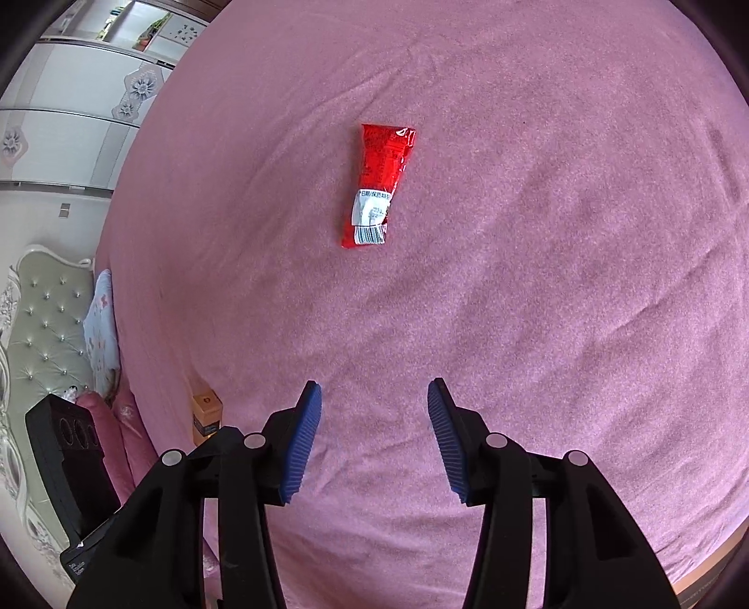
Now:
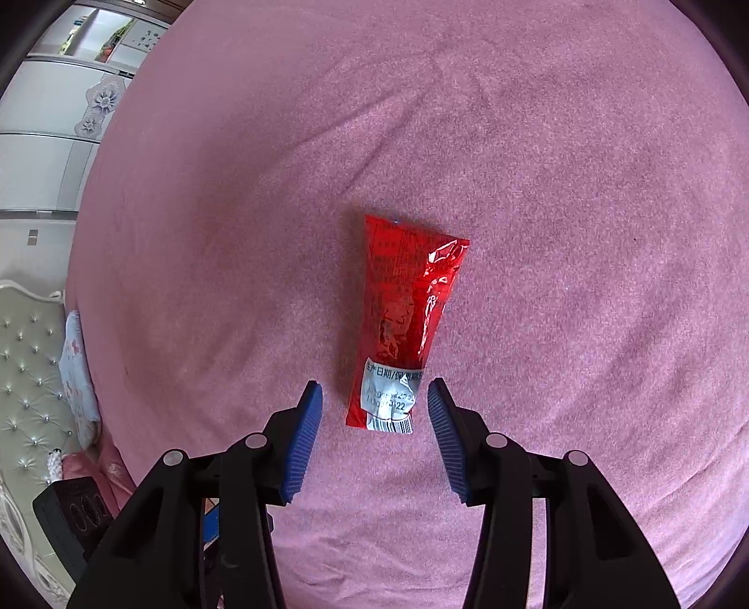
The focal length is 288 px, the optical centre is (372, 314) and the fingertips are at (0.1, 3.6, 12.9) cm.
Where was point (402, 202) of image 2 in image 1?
[384, 121]
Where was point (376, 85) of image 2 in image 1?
[375, 66]
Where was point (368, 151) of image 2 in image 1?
[368, 100]
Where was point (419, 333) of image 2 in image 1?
[387, 171]
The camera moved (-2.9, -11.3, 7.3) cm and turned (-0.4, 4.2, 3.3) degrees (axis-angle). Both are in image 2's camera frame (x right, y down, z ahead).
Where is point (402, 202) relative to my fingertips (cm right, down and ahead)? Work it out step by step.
In image 1: (384, 121)
Lens distortion: too large to triangulate
Estimated depth: about 13.4 cm
Right of the camera: about 1.5 cm
Down from the camera: about -5.5 cm
From the fingertips = (right, down, depth) - fingertips = (1.5, -5.5, 13.4) - (0.1, 3.6, 12.9) = (1.4, -9.1, 0.5) cm
Between the fingers? no
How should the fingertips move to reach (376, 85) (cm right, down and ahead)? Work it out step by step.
In image 1: (375, 66)
Lens distortion: too large to triangulate
Estimated depth: about 13.2 cm
Right of the camera: about 0.2 cm
Down from the camera: about -13.7 cm
From the fingertips = (right, down, depth) - fingertips = (0.2, -13.7, 13.2) - (0.1, 3.6, 12.9) = (0.1, -17.3, 0.3) cm
Between the fingers? no
